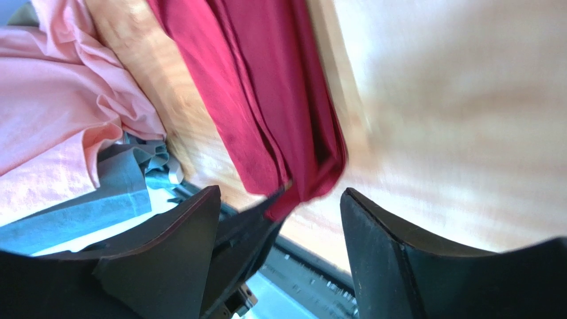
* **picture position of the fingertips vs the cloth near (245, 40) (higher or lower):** Lower
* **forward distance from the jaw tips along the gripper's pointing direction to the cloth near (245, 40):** 102mm
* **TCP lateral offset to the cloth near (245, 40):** Left 23mm
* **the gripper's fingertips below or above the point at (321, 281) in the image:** Above
